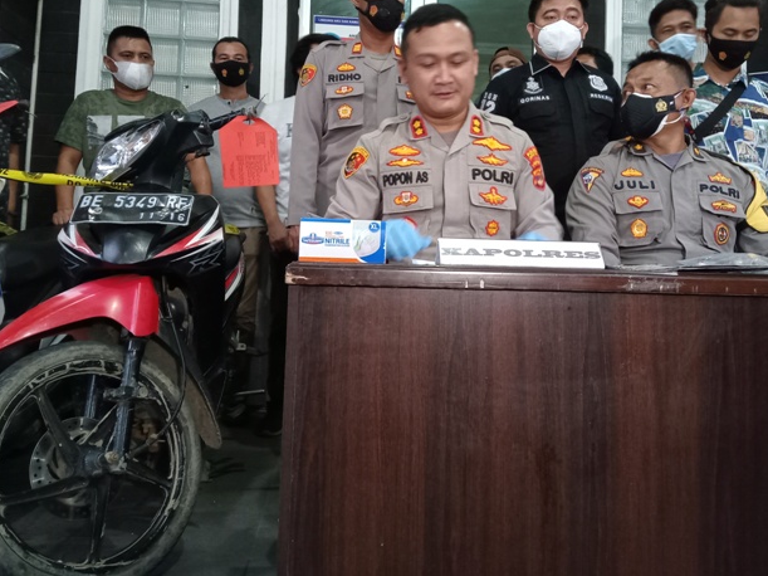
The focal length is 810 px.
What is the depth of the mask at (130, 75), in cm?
300.0
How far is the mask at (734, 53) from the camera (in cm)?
247.0
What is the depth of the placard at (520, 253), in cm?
150.0
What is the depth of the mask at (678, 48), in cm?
285.0
